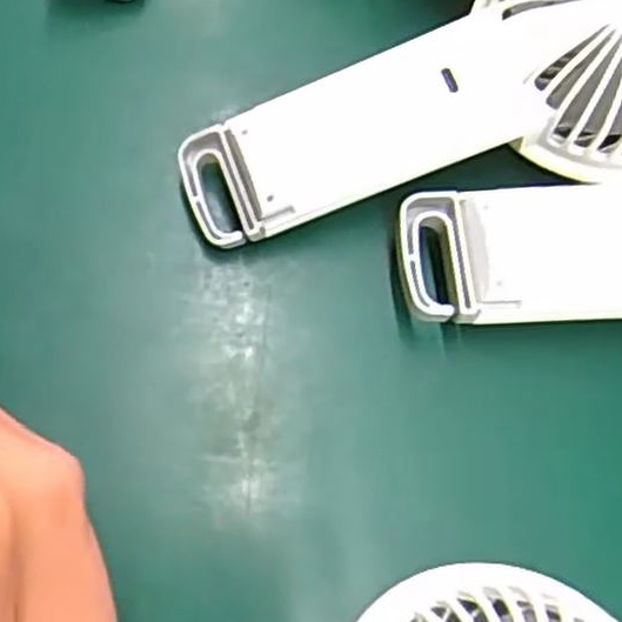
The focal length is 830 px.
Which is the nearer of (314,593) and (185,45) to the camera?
(314,593)

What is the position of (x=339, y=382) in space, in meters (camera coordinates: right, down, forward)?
(0.007, 0.021, 0.263)

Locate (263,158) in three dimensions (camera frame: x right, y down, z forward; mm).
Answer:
(-15, -48, 257)

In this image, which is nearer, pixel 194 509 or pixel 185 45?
pixel 194 509

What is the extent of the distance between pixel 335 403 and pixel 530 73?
0.111 meters

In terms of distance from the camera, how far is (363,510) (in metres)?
0.255

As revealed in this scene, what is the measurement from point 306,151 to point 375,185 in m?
0.024

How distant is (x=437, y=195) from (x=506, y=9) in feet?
0.189

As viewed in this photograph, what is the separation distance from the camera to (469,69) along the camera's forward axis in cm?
24.8

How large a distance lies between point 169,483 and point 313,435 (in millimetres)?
45

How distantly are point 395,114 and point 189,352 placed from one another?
9.6 cm

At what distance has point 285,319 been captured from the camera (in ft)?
0.876

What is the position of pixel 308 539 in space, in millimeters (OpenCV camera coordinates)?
(-2, 64, 252)

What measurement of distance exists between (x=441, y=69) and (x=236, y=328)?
10.0 centimetres

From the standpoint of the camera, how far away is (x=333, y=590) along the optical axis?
248 mm

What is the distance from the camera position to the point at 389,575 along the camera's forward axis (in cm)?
25.2

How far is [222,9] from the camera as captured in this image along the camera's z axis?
0.993ft

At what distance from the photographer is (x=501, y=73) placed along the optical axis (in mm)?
246

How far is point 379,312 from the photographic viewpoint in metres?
0.271

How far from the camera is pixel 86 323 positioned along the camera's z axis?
26.4cm
